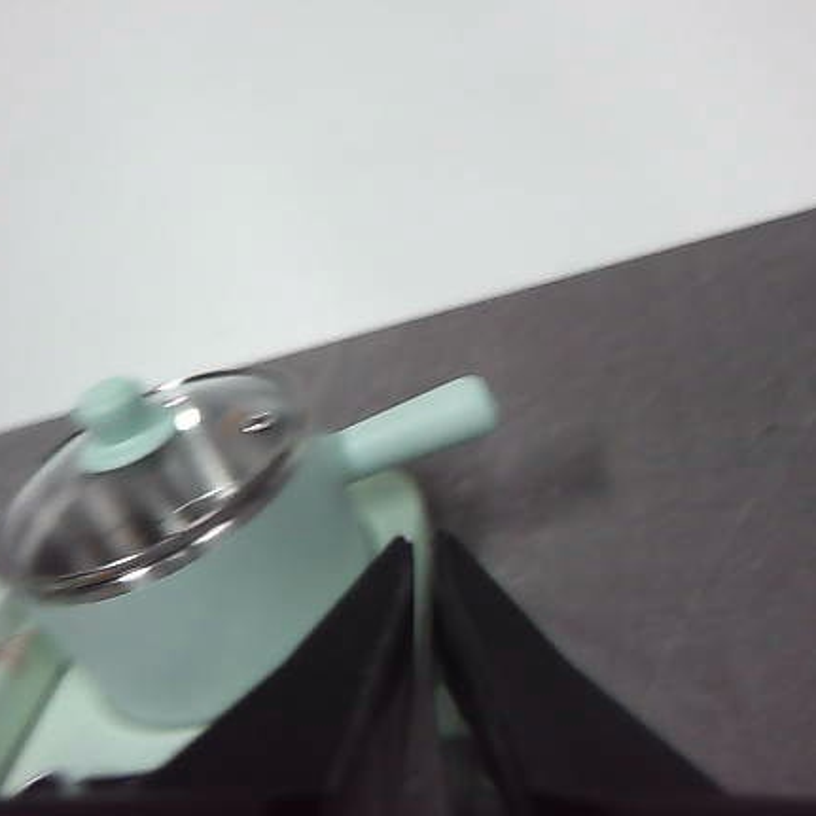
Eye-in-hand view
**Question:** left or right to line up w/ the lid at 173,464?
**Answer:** Left

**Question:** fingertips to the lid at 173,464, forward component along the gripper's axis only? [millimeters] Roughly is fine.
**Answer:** 236 mm

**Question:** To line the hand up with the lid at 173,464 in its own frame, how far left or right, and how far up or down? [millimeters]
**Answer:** Left: 110 mm, down: 111 mm

